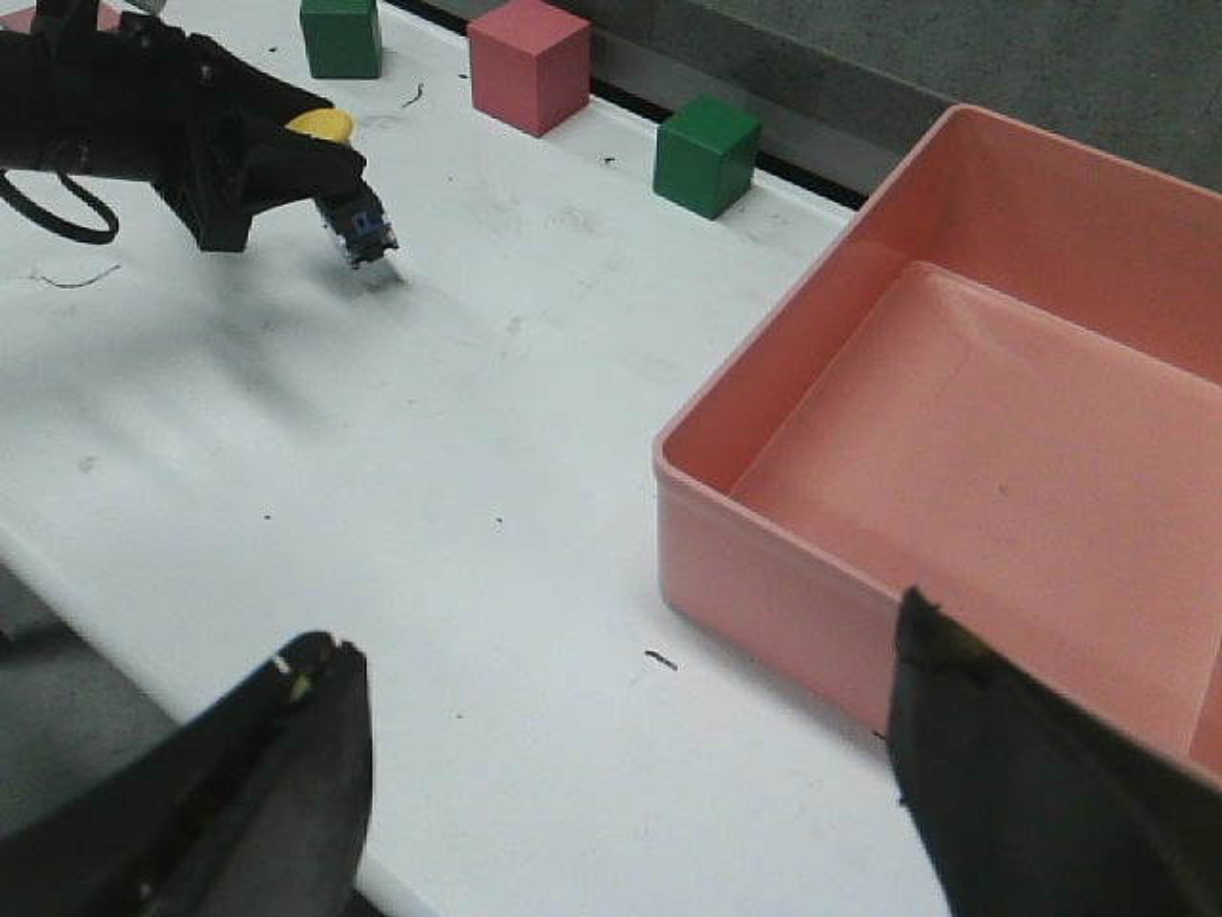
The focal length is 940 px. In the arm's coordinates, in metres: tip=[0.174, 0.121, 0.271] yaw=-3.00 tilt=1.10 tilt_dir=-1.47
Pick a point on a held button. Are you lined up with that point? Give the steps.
Held button: at (356, 220)
Going straight down, the gripper lands: below the image
Error right in the image ≈ -0.124 m
Error up in the image ≈ 0.366 m
Image right, in the arm's axes = (cos(yaw), sin(yaw)) = (cos(-3.00), sin(-3.00)) = (-0.990, -0.141)
Image up, in the arm's axes = (-sin(yaw), cos(yaw)) = (0.141, -0.990)
Move = error right × image right + error up × image up = -0.124 × (-0.990, -0.141) + 0.366 × (0.141, -0.990) = (0.174, -0.345) m
New position = tip + move = (0.174, 0.121) + (0.174, -0.345) = (0.348, -0.224) m
Length of the move = √(0.174² + (-0.345)²) = 0.386 m
Lined up (within 0.02 m)? 0.386 ≥ 0.02, so no
